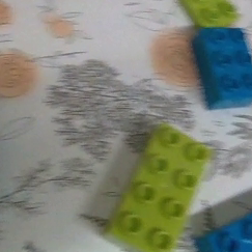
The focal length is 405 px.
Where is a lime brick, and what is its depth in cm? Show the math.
Pixel: (160, 191)
Edges: (135, 250), (189, 136)
Span in pixels = sqrt((189 - 135)^2 + (250 - 136)^2) = 126 px
Actual span ≈ 6.3 cm
Distance from the camera = focal length * actual span / span in pixels = 405 * 6.3 / 126 = 20.2 cm
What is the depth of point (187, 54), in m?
0.262
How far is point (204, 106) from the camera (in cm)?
25.0
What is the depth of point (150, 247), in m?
0.185
